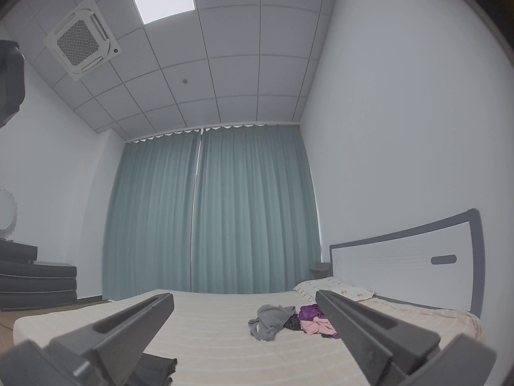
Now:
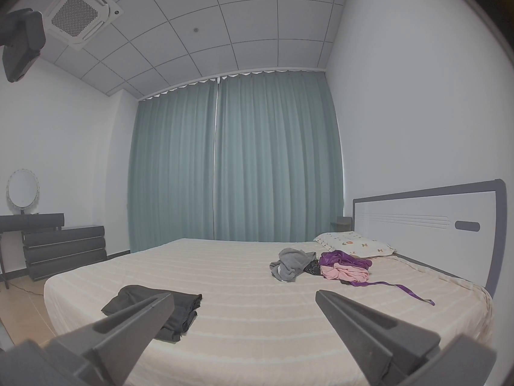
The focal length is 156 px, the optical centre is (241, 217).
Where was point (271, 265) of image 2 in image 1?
[250, 323]
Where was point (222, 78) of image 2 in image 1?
[205, 129]
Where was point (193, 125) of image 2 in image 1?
[175, 173]
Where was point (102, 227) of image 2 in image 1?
[75, 268]
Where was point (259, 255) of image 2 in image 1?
[237, 310]
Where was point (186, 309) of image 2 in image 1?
[161, 374]
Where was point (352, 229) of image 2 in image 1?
[330, 274]
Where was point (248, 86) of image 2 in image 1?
[228, 139]
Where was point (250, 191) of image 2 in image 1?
[229, 241]
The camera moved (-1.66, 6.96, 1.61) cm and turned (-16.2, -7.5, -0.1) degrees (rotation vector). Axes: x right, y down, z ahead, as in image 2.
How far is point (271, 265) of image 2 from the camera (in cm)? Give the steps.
In image 1: (250, 323)
Lens distortion: too large to triangulate
Depth ~ 86.9 cm
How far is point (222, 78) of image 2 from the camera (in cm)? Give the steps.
In image 1: (205, 129)
Lens distortion: too large to triangulate
Depth ~ 197.7 cm
